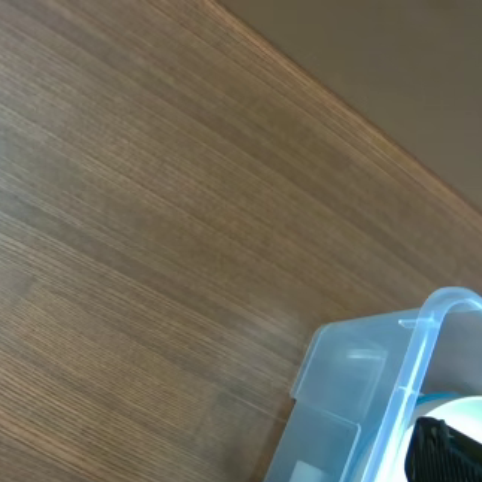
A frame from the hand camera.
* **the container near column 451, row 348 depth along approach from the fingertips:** 207 millimeters
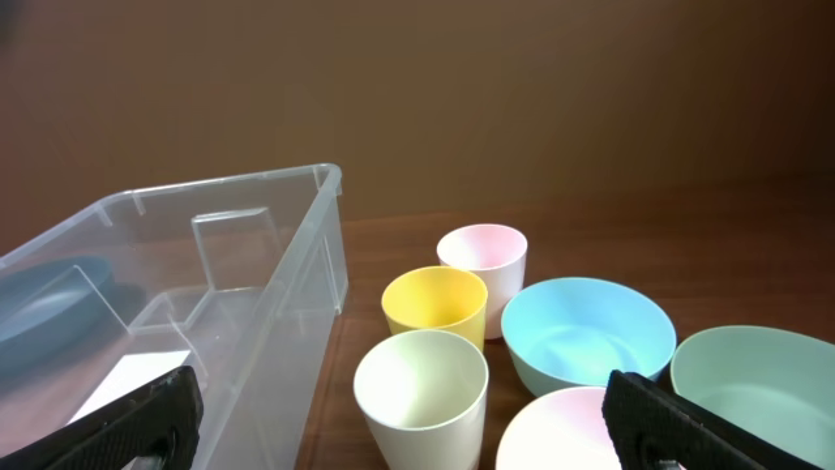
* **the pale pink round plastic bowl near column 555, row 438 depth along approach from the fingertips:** 111 millimeters
